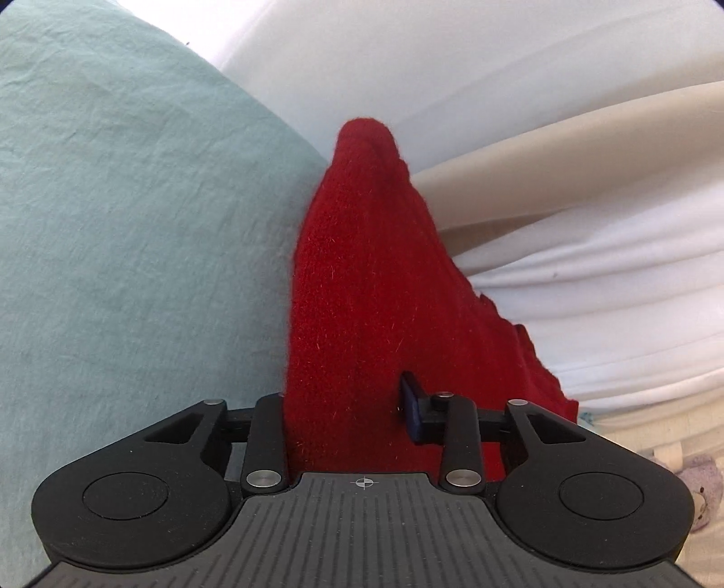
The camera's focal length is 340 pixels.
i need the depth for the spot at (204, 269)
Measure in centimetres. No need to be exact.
13 centimetres
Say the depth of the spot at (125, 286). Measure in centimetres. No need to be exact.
11 centimetres
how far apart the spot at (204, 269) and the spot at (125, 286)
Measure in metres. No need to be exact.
0.04 metres
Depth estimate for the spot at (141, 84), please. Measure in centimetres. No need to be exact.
12 centimetres
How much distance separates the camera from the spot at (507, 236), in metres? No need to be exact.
0.31 metres
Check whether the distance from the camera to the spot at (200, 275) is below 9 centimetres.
no
